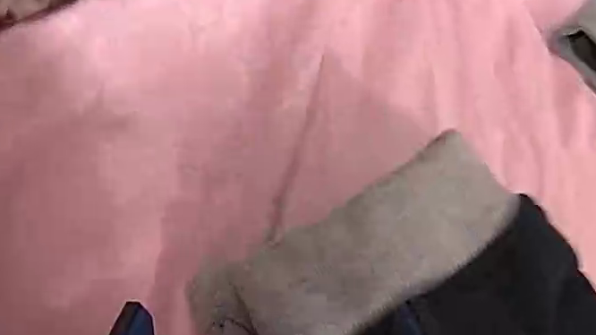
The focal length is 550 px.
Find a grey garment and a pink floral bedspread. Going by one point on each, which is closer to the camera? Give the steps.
Grey garment: pixel (271, 314), depth ≈ 14.1 cm
Pink floral bedspread: pixel (172, 120), depth ≈ 20.8 cm
Depths: 14.1 < 20.8
Closer to the camera: grey garment
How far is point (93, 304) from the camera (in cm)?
16.2
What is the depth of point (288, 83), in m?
0.231
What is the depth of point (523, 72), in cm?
27.8
